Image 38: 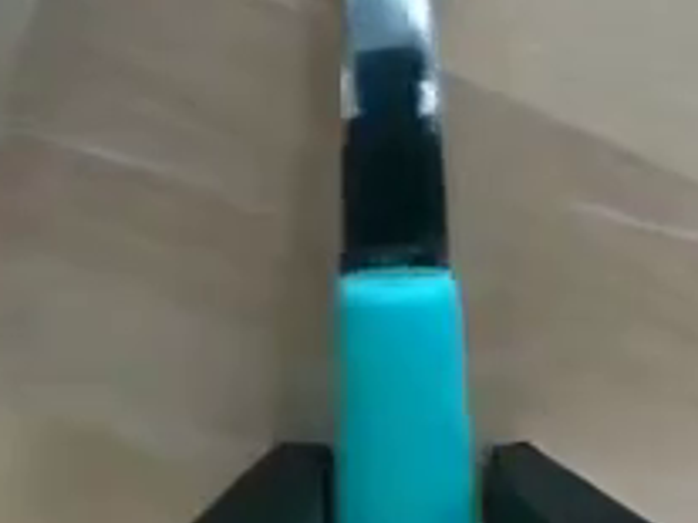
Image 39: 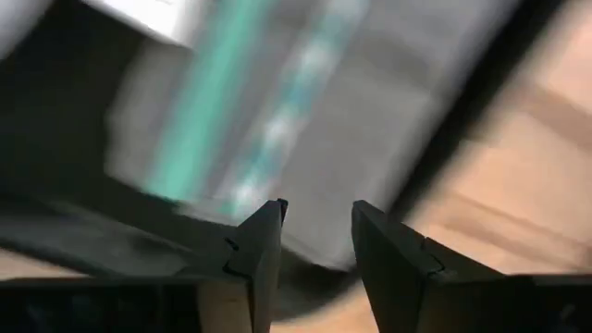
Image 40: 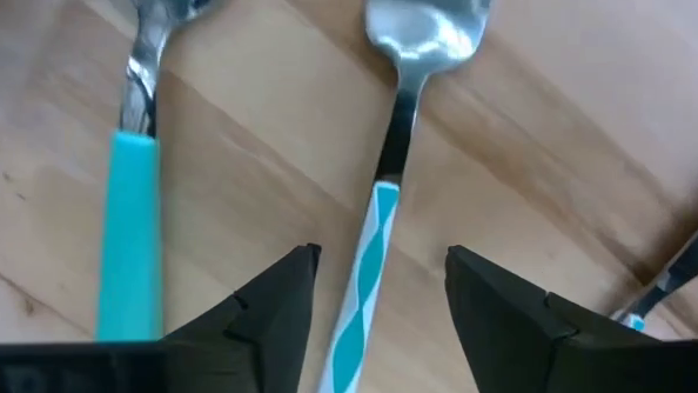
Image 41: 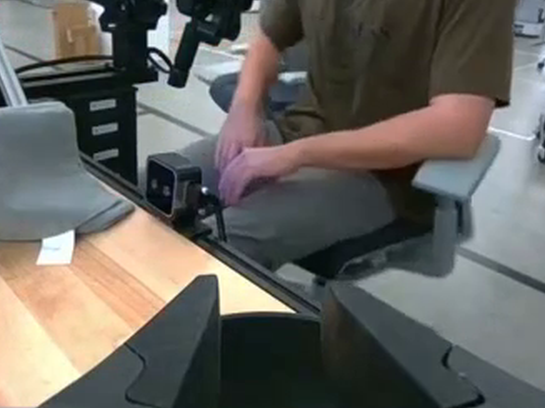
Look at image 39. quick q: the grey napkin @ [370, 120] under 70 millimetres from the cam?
No.

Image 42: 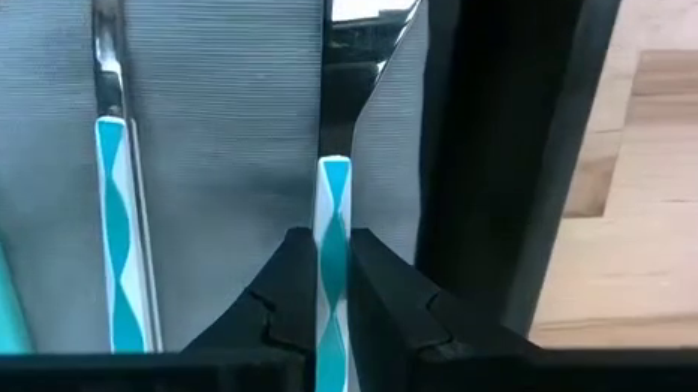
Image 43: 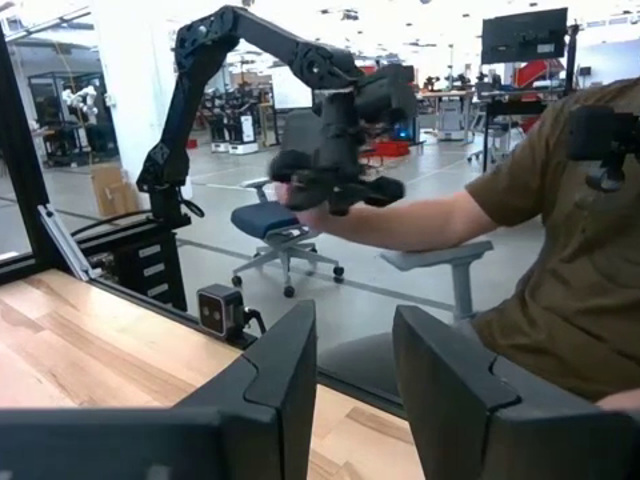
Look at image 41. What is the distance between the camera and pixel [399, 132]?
Roughly 681 millimetres from the viewpoint.

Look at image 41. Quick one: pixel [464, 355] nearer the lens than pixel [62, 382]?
Yes.

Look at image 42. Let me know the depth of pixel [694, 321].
157 millimetres or so.

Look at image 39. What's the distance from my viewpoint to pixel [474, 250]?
The depth is 205 millimetres.

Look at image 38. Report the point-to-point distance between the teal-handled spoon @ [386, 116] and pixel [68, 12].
Around 27 millimetres, point to point.

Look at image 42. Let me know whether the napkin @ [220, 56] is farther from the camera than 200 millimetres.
No.

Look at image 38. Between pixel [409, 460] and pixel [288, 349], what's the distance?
It's about 16 millimetres.

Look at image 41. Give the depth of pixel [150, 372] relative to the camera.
Looks like 66 millimetres.

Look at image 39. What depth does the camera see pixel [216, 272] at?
Maybe 59 millimetres.

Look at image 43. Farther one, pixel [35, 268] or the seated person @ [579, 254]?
My answer is pixel [35, 268].

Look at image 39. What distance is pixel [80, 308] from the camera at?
The camera is 34 millimetres from pixel [80, 308].

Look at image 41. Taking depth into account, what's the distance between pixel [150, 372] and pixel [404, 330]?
Somewhere around 38 millimetres.

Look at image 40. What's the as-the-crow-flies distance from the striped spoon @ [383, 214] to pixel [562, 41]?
61 millimetres

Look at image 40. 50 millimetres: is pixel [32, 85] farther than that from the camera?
Yes.

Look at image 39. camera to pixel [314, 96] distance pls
I'd estimate 156 millimetres.

